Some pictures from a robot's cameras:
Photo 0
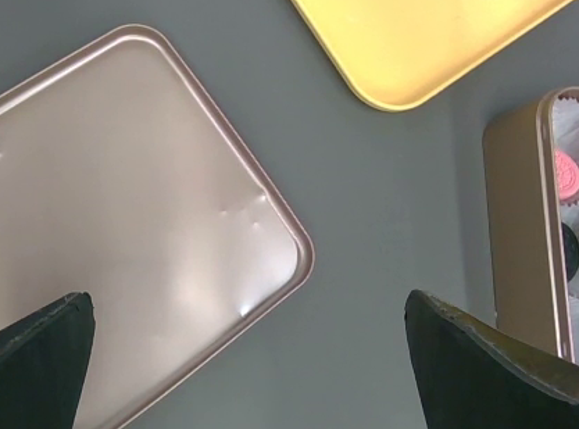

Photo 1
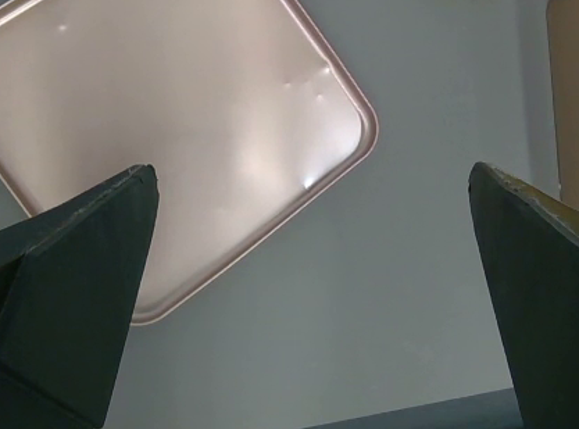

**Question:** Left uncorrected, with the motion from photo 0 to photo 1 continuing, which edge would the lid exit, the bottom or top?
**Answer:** top

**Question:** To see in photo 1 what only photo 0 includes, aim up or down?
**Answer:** up

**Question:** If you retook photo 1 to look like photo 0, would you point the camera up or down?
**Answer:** up

